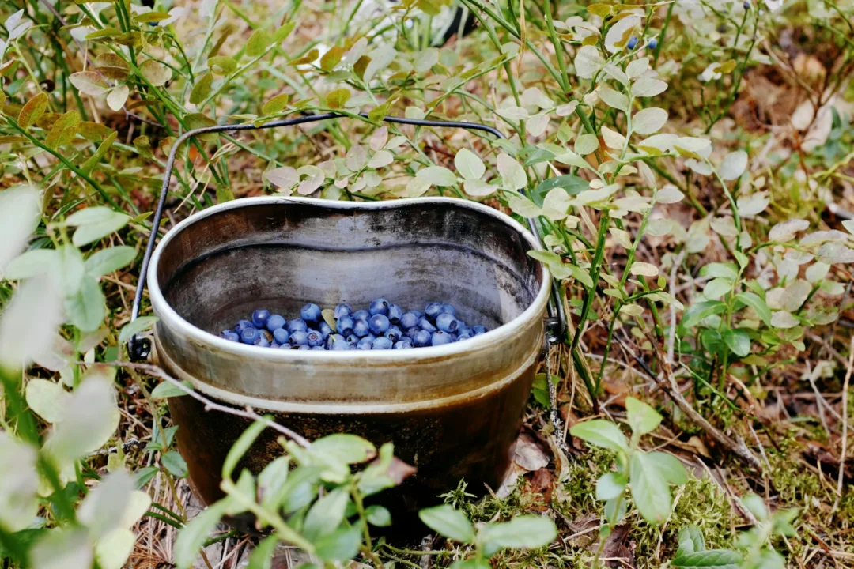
### Depth estimate for the pot handle at [145, 344], please.
Options: 21 cm | 5 cm | 42 cm | 10 cm
42 cm

### How much distance separates the camera from the twig at [207, 401]?
Options: 74 cm | 149 cm | 18 cm | 37 cm
37 cm

### The pile of blueberry at [355, 326] and the pot rim at [342, 356]: which of them is farther from the lens?
Options: the pot rim | the pile of blueberry
the pile of blueberry

### how far away is pixel [245, 292] from the camera in this shot
Options: 187 cm | 96 cm | 365 cm | 49 cm
49 cm

### Given pixel [848, 389] and pixel [430, 367], return the one farther from the camera.
Options: pixel [430, 367] | pixel [848, 389]
pixel [848, 389]

### From where this photo was taken, how far away is pixel [790, 412]?
Options: 60 cm | 143 cm | 92 cm | 222 cm
60 cm

